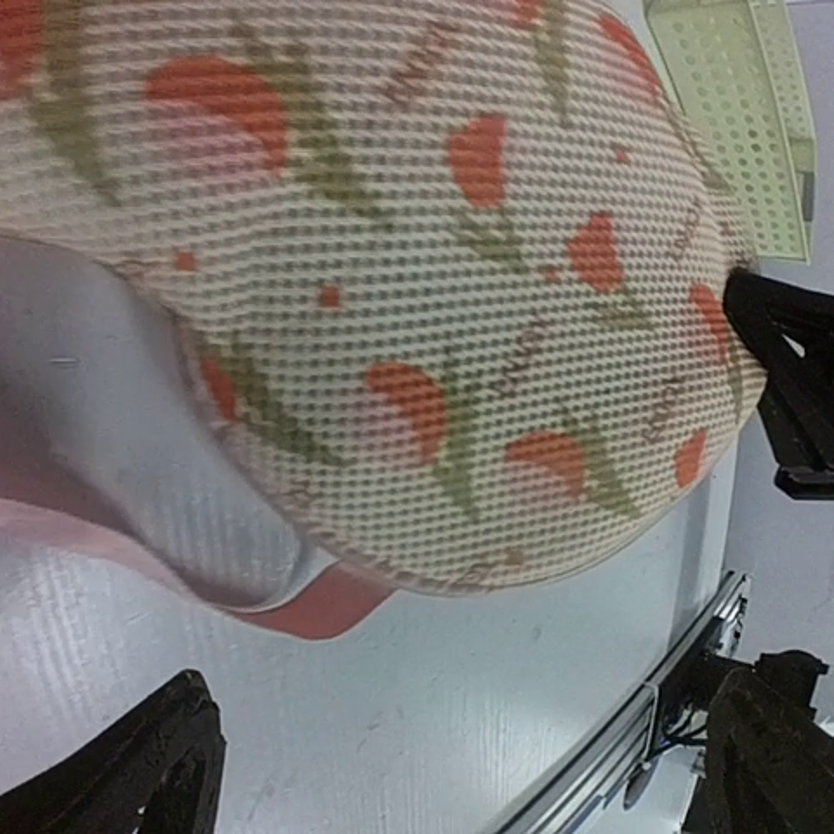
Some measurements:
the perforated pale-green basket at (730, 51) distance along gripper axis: 36.3 cm
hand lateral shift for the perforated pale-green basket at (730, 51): 18.9 cm right
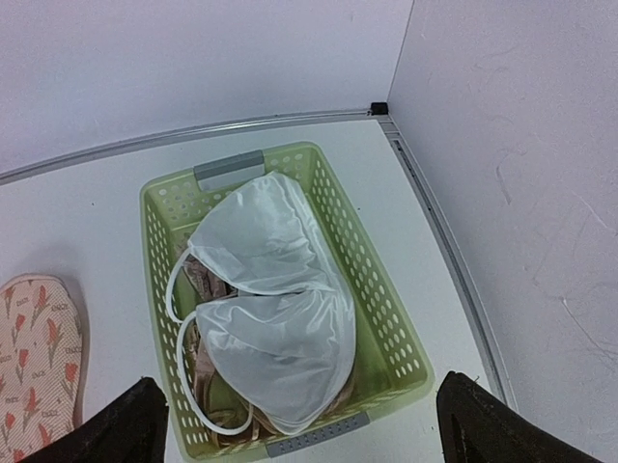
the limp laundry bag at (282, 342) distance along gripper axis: 14.8 cm
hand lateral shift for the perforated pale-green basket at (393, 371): 8.9 cm right
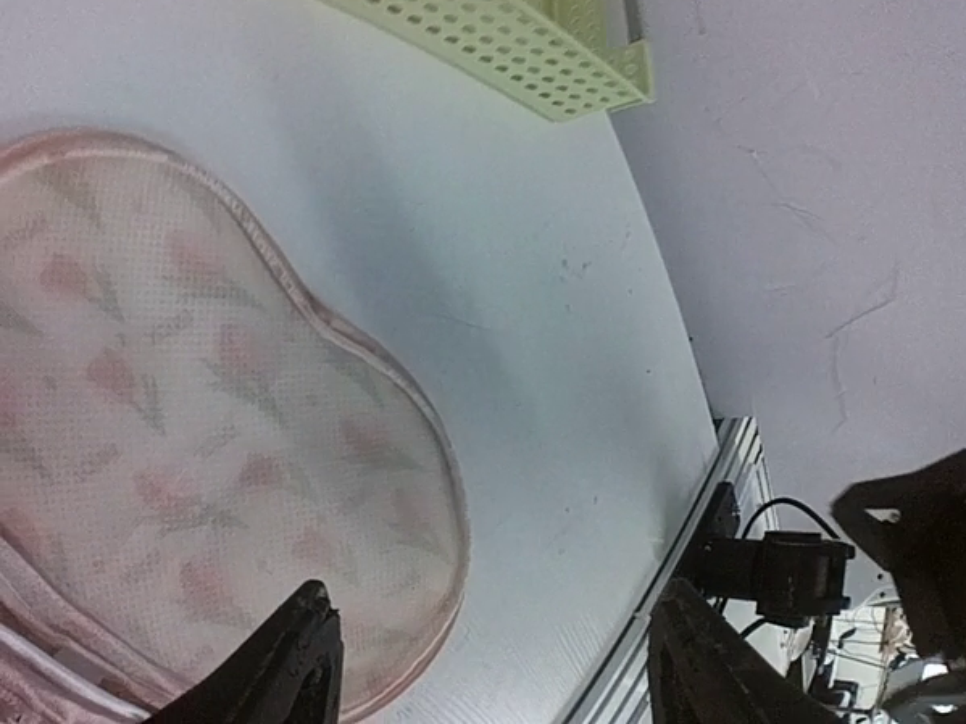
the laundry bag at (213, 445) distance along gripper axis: 10.6 cm
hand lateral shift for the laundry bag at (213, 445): 12.2 cm left
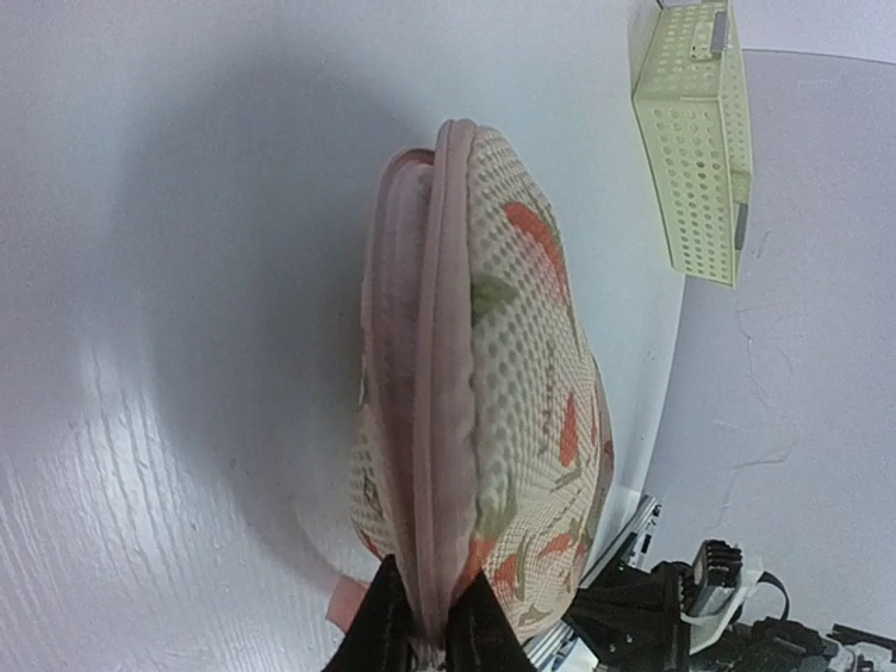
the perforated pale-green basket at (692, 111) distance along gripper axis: 31.5 cm
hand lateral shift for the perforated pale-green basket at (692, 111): 21.4 cm right
